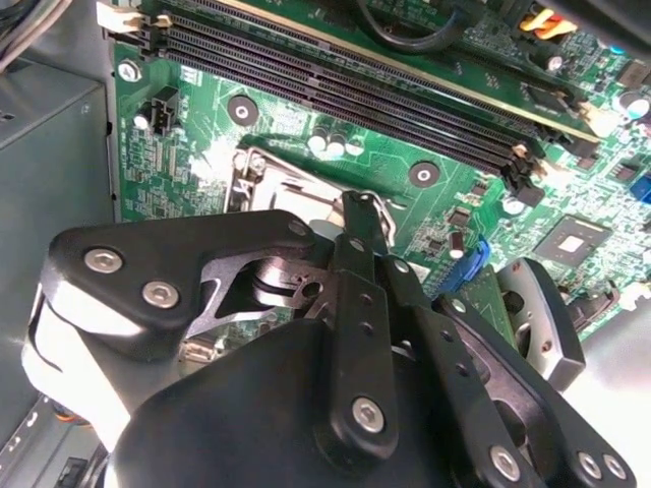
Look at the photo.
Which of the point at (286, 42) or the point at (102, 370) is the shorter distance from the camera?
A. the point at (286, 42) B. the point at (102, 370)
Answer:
B
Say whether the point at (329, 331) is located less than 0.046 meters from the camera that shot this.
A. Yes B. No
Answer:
B
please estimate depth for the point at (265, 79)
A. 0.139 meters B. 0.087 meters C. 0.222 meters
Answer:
A
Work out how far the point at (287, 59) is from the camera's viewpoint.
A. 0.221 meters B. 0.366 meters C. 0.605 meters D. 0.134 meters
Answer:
D
